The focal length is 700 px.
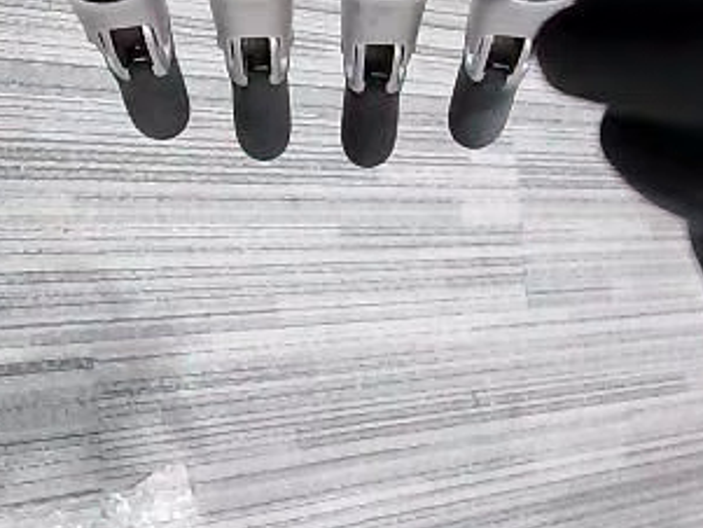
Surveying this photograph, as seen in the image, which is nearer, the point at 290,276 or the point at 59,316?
the point at 59,316

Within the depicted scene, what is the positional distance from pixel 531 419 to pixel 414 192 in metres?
0.28

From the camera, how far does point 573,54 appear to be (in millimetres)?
80

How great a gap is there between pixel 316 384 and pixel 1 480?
0.28 metres

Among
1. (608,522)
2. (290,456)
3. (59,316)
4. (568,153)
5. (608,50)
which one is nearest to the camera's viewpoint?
(608,50)

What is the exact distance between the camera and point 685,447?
85.9cm

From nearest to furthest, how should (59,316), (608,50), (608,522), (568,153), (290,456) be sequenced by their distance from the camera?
(608,50) < (59,316) < (290,456) < (608,522) < (568,153)

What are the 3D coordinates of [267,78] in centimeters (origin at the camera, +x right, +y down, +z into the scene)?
(-1.8, -4.0, 16.0)

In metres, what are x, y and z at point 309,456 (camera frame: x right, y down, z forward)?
(-0.039, 0.182, 0.657)

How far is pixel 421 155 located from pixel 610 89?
69.1 centimetres

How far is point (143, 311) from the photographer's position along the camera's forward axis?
61.4 cm

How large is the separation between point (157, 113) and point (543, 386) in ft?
2.26

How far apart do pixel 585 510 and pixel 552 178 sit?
378mm

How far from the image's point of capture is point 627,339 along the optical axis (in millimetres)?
846

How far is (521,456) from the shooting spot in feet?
2.47

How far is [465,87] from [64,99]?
0.53 m

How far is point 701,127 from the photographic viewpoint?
0.07 m

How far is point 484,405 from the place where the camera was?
0.74 m

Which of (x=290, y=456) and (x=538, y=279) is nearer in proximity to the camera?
(x=290, y=456)

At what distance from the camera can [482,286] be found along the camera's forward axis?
768 millimetres

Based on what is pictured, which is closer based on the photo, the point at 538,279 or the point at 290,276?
the point at 290,276

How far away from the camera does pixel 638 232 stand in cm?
88.6

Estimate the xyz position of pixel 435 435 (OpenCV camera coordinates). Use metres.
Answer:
(0.087, 0.176, 0.715)
